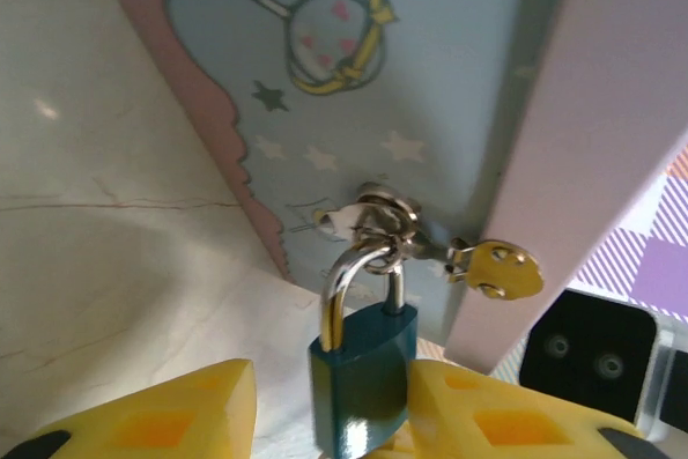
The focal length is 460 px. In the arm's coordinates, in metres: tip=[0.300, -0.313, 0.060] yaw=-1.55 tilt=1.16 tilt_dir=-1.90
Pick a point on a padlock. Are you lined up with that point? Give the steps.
Padlock: at (363, 377)
Where the gripper would land if lowered vertically: (169, 312)
Offset right in the picture ≈ 0.000 m
Offset up in the picture ≈ 0.007 m, ignoring height (the point only appears below the landing spot because of the viewpoint)
Picture right, in the arm's axes = (cos(yaw), sin(yaw)) = (cos(-1.55), sin(-1.55)) = (0.021, -1.000)
Picture up, in the arm's axes = (-sin(yaw), cos(yaw)) = (1.000, 0.021)
Move = offset right × picture right + offset up × picture up = 0.000 × (0.021, -1.000) + 0.007 × (1.000, 0.021) = (0.007, 0.000) m
New position = tip + move = (0.300, -0.313) + (0.007, 0.000) = (0.307, -0.313) m
Length of the move = √(0.007² + 0.000²) = 0.007 m
Lined up (within 0.02 m)? 0.007 < 0.02, so yes
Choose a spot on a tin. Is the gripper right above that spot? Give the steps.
Tin: at (427, 71)
Where the gripper would land if lowered vertically: (169, 312)
Offset right in the picture ≈ 0.012 m
Offset up in the picture ≈ 0.065 m
Picture right, in the arm's axes = (cos(yaw), sin(yaw)) = (cos(-1.55), sin(-1.55)) = (0.021, -1.000)
Picture up, in the arm's axes = (-sin(yaw), cos(yaw)) = (1.000, 0.021)
Move = offset right × picture right + offset up × picture up = 0.012 × (0.021, -1.000) + 0.065 × (1.000, 0.021) = (0.065, -0.011) m
New position = tip + move = (0.300, -0.313) + (0.065, -0.011) = (0.365, -0.324) m
Length of the move = √(0.065² + (-0.011)²) = 0.066 m
Lined up (within 0.02 m)? 0.066 ≥ 0.02, so no
